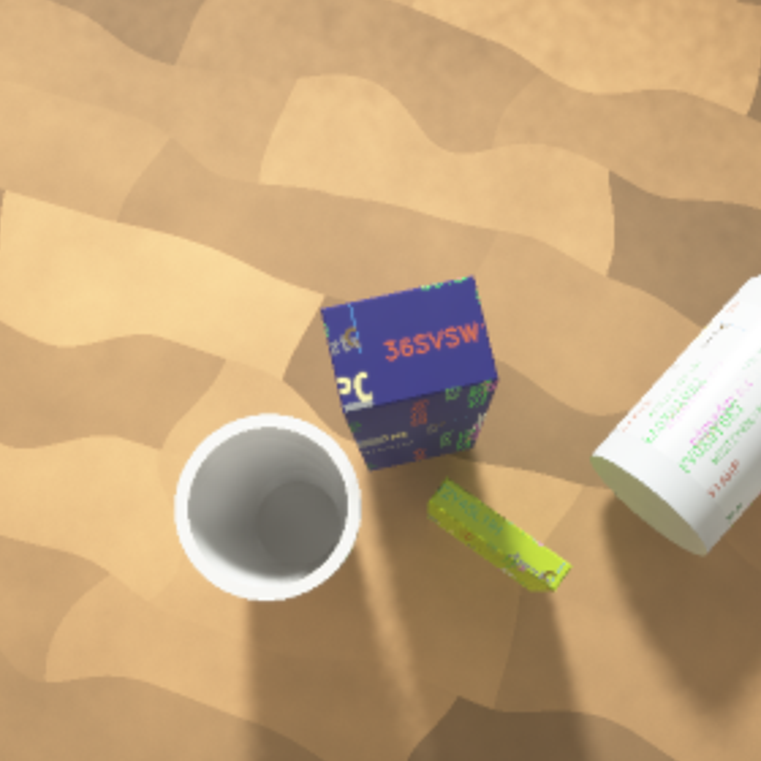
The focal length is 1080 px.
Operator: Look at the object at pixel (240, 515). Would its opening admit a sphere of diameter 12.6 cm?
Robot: no
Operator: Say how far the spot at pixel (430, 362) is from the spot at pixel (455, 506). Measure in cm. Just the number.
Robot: 8.7
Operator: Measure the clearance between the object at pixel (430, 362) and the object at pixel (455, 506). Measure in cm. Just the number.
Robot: 1.9
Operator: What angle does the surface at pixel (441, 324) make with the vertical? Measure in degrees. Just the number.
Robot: 90
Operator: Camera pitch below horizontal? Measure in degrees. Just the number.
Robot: 79
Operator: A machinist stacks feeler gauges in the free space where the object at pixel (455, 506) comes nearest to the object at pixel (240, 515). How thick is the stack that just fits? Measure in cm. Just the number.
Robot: 2.6
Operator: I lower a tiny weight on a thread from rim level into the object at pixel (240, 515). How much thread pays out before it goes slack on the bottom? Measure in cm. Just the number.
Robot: 10.1
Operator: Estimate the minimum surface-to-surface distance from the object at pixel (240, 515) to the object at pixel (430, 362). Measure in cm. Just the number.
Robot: 0.6
